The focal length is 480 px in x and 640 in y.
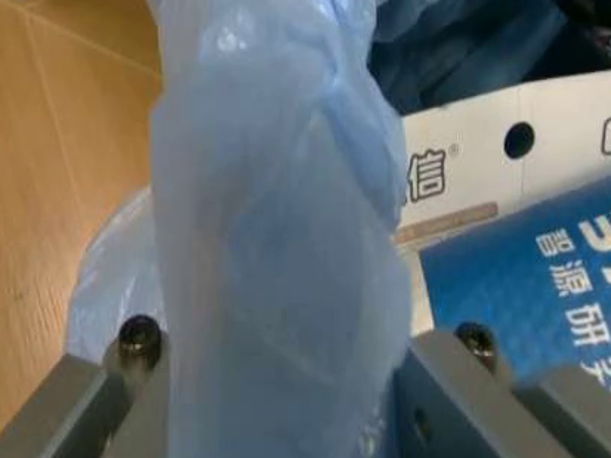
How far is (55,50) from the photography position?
1.596 feet

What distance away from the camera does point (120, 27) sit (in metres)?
0.510

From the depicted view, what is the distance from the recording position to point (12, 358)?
41.7 cm

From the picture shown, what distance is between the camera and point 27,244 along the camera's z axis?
17.33 inches

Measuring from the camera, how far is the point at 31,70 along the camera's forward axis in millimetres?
476

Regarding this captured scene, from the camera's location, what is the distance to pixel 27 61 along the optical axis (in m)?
0.477

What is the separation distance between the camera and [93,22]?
50.3 centimetres
